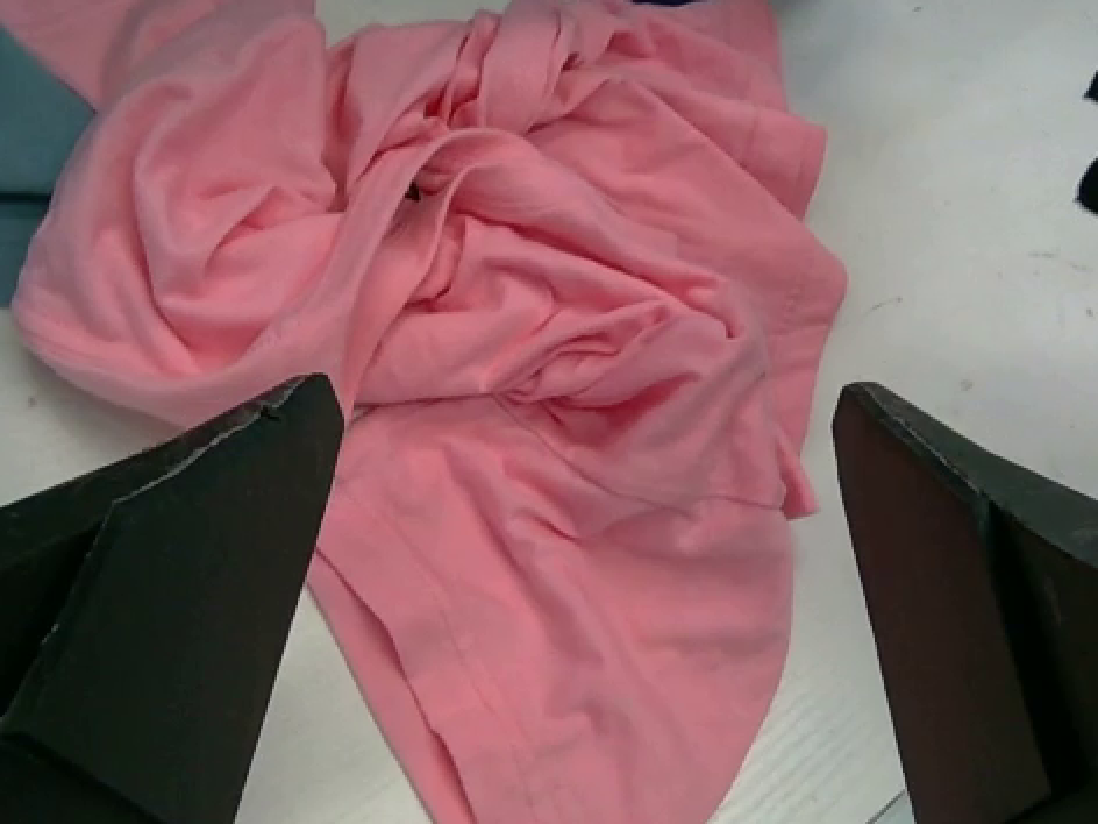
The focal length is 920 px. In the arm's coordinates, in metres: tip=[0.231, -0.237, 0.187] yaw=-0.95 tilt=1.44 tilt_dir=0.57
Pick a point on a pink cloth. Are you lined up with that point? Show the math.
Pink cloth: at (568, 345)
Where the gripper would land if lowered straight down: (409, 609)
Gap right in the image ≈ 0.036 m
Gap up in the image ≈ 0.081 m
Image right, in the arm's axes = (cos(yaw), sin(yaw)) = (cos(-0.95), sin(-0.95)) = (0.582, -0.813)
Image up, in the arm's axes = (-sin(yaw), cos(yaw)) = (0.813, 0.582)
Move = gap right × image right + gap up × image up = 0.036 × (0.582, -0.813) + 0.081 × (0.813, 0.582) = (0.087, 0.018) m
Goal = tip + move = (0.231, -0.237) + (0.087, 0.018) = (0.318, -0.219) m
Distance to move = √(0.087² + 0.018²) = 0.089 m
Lined up (within 0.02 m)? 0.089 ≥ 0.02, so no
